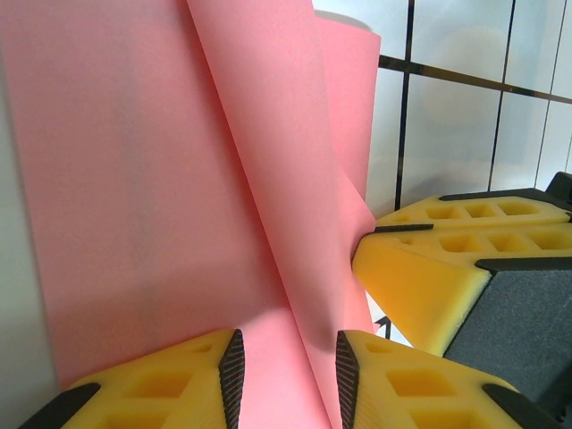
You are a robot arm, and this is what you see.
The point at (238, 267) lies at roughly 9 cm from the camera.
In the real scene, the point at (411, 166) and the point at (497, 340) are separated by 7 cm, point to point.
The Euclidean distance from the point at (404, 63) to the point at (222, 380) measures 12 cm.
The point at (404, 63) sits 13 cm from the camera.
